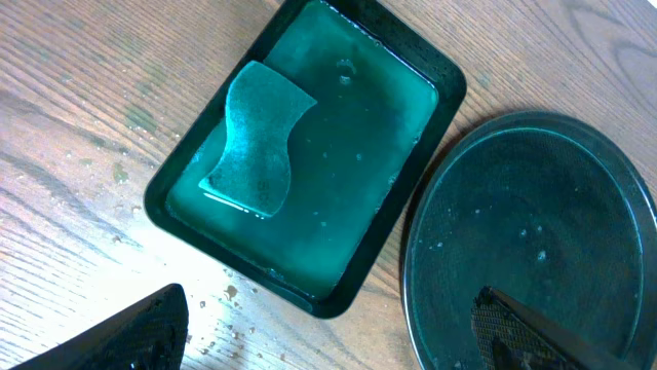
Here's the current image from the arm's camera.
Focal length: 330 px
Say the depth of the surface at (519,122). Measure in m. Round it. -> 0.37
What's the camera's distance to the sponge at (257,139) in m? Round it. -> 0.27
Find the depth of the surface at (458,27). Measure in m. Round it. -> 0.37
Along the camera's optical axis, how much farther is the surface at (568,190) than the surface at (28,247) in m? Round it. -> 0.14
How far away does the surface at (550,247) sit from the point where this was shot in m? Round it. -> 0.38
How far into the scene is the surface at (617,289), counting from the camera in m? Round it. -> 0.40
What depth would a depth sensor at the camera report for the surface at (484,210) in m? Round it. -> 0.36
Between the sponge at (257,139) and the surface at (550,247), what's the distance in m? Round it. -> 0.35
